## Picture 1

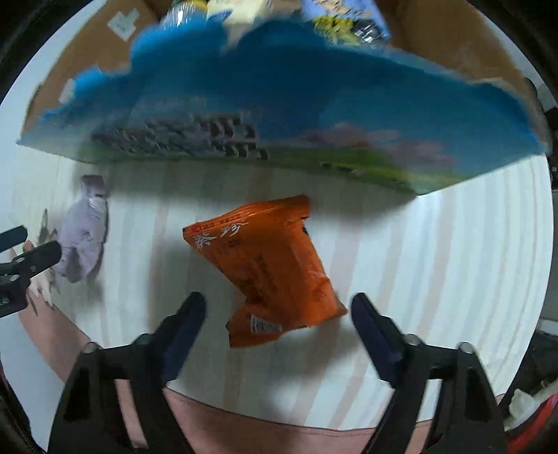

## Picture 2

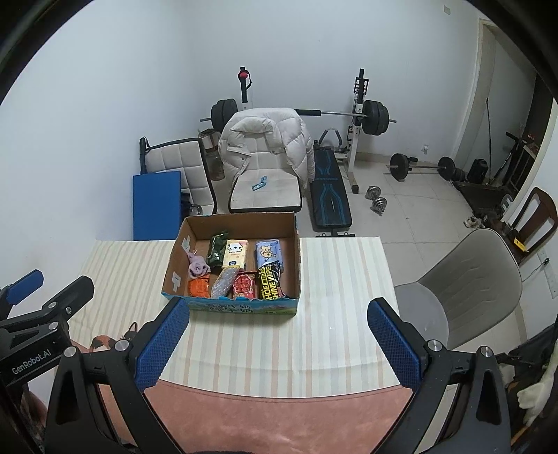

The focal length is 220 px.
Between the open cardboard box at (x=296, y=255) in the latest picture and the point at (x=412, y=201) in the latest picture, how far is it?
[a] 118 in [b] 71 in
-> [b] 71 in
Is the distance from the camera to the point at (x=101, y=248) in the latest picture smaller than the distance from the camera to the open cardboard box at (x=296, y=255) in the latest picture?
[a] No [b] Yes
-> [a] No
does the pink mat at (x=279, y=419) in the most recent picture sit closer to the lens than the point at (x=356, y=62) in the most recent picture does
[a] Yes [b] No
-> [a] Yes
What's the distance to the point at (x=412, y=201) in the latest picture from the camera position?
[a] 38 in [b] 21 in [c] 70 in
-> [c] 70 in
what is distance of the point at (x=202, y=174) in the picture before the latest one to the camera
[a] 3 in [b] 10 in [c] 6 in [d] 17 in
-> [c] 6 in
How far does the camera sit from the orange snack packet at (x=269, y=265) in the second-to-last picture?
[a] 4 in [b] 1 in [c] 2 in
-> [a] 4 in
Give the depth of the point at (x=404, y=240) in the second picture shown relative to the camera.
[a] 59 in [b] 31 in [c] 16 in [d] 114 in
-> [a] 59 in
